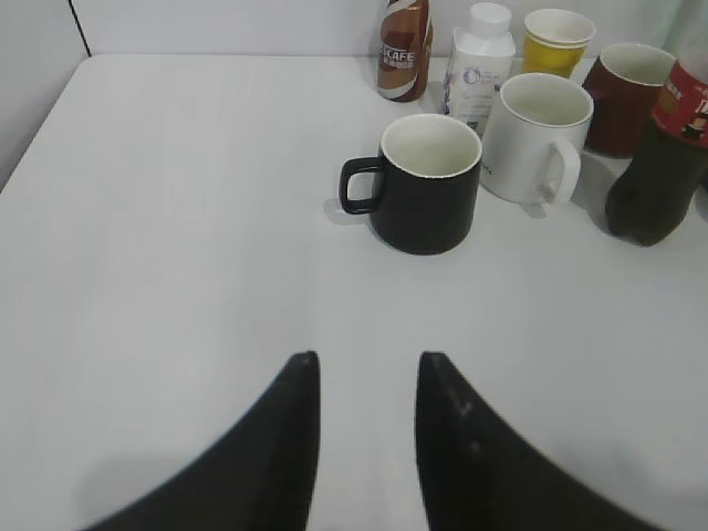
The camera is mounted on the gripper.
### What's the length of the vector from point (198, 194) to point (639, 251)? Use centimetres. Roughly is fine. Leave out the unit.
39

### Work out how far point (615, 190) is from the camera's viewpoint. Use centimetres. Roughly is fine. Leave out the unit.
47

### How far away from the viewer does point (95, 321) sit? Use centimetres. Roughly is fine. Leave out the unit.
40

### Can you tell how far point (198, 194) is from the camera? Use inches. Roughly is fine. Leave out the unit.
20

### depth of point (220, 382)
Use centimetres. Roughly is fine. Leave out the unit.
37

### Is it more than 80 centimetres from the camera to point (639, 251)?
Nope.

